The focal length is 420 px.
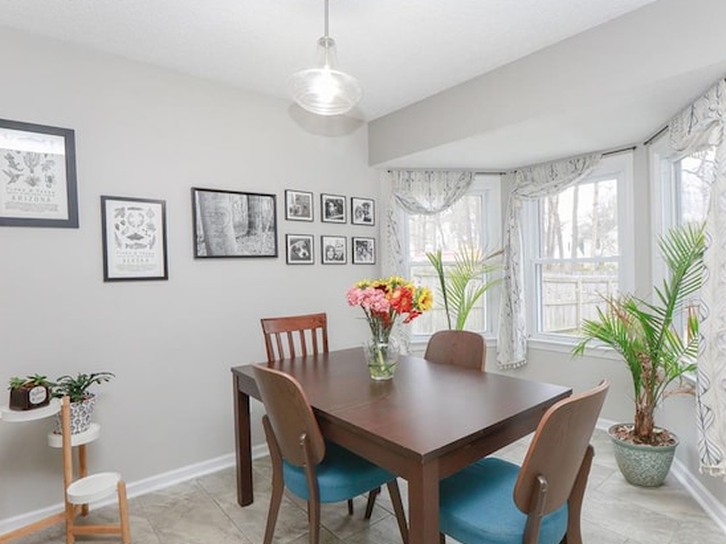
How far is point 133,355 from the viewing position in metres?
2.60

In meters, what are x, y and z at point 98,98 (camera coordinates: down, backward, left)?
(-1.01, -2.50, 1.53)

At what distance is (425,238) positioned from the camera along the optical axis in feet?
13.2

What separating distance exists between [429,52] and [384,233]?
161 cm

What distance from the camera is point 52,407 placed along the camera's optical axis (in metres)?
2.04

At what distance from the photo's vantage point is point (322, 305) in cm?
343

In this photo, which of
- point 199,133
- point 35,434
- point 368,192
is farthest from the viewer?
point 368,192

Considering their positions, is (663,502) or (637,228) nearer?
(663,502)

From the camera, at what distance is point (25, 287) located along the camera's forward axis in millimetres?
2283

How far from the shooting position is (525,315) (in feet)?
12.3

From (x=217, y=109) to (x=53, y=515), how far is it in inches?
99.9

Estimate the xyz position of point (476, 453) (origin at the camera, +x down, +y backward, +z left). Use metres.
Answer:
(0.62, -1.41, -0.39)

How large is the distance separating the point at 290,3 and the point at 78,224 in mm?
1670

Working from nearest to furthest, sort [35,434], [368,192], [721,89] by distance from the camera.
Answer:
[721,89] < [35,434] < [368,192]

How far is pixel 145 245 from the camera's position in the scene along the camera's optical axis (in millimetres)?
2642

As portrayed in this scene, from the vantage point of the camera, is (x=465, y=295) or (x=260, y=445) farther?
(x=465, y=295)

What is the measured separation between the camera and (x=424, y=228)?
4010 mm

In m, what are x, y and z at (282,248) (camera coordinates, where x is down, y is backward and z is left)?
(-0.18, -3.22, 0.61)

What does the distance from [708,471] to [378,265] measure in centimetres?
261

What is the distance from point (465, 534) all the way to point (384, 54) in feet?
8.23

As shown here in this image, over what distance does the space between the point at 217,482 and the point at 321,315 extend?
123 centimetres

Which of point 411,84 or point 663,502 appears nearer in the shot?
point 663,502

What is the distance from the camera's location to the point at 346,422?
1.52 meters
